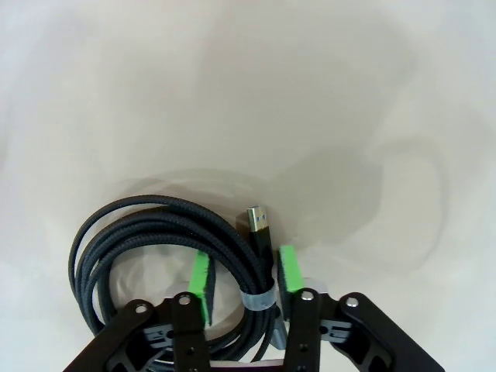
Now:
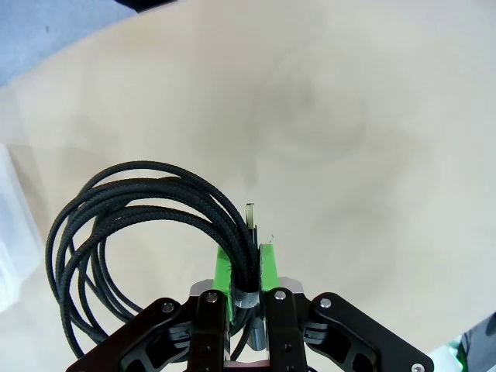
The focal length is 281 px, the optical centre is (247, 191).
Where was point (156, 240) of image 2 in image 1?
[49, 249]
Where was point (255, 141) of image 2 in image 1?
[228, 83]
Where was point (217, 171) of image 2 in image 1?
[147, 137]
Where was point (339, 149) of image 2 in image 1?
[391, 124]
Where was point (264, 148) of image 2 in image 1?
[246, 99]
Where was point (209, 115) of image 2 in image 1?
[146, 30]
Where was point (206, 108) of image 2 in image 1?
[143, 18]
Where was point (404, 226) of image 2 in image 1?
[460, 270]
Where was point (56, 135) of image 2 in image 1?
out of view
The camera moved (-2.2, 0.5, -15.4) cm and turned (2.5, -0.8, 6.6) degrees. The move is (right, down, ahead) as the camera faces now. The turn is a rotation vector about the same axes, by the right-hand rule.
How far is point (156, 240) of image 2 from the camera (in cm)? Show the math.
Same point in image 1: (49, 249)
Lens distortion: too large to triangulate
Estimated depth: about 30.8 cm
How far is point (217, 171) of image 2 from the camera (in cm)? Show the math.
Same point in image 1: (147, 137)
Lens distortion: too large to triangulate
Estimated depth: about 29.7 cm
